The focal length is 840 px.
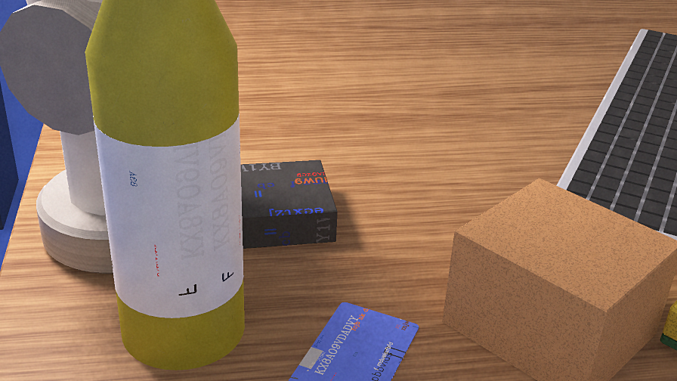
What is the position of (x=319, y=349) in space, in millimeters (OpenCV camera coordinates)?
(-12, 97, 513)

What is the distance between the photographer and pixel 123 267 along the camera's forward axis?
0.466 m

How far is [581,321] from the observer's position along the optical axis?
1.502ft

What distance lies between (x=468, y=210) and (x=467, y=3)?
1.580ft

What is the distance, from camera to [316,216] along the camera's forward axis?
1.951ft

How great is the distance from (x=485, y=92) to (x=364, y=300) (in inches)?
13.91

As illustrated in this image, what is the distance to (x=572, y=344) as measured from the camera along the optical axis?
468 millimetres

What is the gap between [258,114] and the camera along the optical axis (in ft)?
2.550

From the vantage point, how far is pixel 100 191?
0.556 metres

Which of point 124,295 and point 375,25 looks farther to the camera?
point 375,25

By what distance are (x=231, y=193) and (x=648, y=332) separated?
0.896 feet

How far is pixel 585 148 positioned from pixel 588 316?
0.294 m

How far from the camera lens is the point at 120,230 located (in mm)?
452

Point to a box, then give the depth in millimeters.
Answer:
[558,284], 461 millimeters

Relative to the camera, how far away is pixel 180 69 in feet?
1.306

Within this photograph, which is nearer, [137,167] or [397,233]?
[137,167]

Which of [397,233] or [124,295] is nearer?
[124,295]

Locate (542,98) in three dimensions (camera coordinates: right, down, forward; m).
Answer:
(0.201, -0.091, 0.830)
